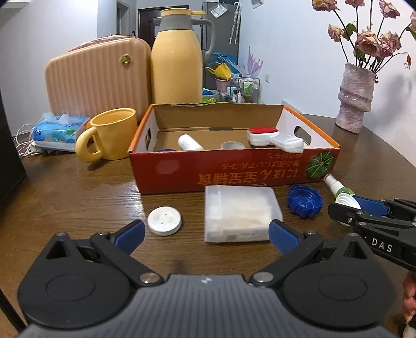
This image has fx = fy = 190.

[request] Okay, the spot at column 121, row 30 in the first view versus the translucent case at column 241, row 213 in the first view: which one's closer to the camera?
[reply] The translucent case at column 241, row 213 in the first view
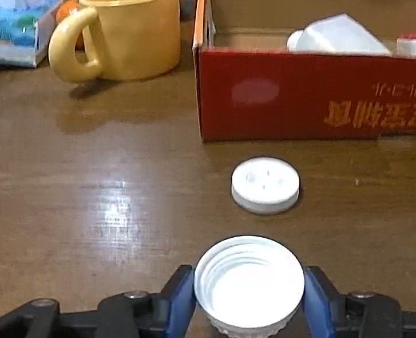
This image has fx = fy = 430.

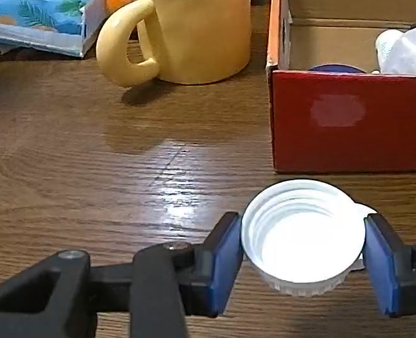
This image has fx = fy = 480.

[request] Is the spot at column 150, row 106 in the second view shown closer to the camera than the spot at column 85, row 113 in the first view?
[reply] Yes
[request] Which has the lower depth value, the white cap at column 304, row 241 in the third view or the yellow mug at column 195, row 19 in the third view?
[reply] The white cap
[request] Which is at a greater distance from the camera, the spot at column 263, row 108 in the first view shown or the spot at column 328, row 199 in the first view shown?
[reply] The spot at column 263, row 108 in the first view shown
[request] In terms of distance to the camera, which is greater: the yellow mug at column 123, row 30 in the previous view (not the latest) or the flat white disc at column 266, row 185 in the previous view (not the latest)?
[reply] The yellow mug
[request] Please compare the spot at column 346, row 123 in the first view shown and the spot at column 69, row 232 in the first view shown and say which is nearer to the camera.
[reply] The spot at column 69, row 232 in the first view shown
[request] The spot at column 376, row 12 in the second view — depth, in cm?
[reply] 45.4 centimetres
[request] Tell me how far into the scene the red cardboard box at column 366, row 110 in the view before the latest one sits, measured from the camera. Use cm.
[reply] 28.1 centimetres
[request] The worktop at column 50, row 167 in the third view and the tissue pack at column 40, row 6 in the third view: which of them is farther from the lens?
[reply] The tissue pack
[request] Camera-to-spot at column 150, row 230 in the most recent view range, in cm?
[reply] 26.4 centimetres
